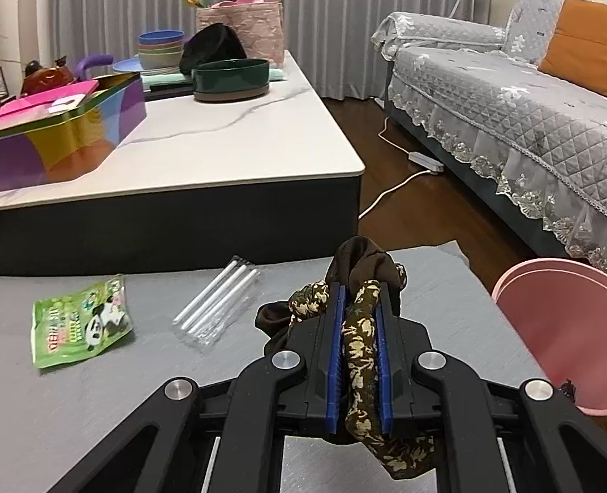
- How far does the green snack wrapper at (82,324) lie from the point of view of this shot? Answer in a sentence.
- I'd say 29.3 cm.
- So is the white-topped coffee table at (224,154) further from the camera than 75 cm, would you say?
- nope
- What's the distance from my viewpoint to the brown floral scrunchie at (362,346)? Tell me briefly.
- 9.2 cm or so.
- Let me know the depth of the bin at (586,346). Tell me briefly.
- Approximately 38.2 cm.
